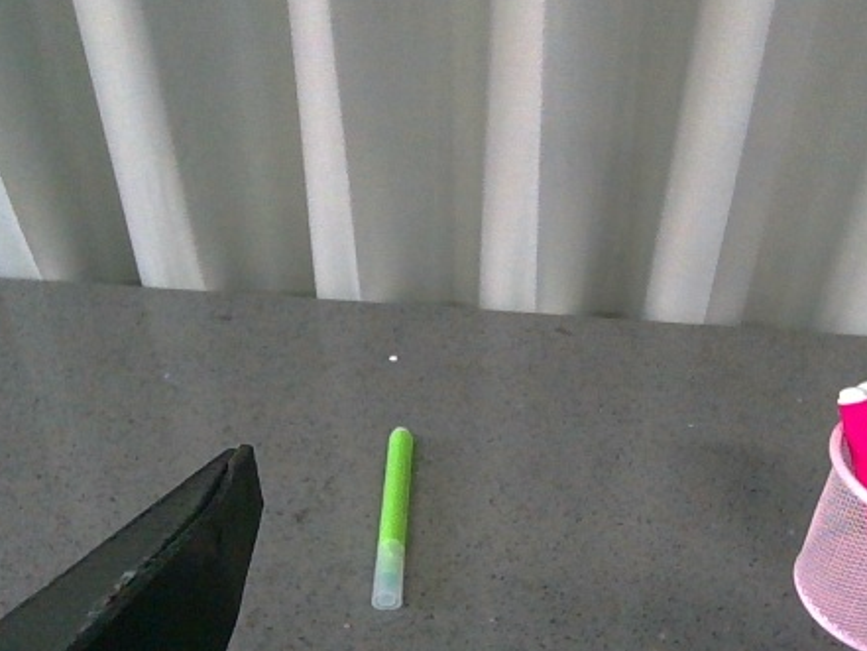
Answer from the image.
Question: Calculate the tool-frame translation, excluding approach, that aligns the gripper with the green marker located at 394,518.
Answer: Left by 2.7 in, down by 10.2 in

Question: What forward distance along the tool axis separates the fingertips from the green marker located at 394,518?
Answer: 10.1 in

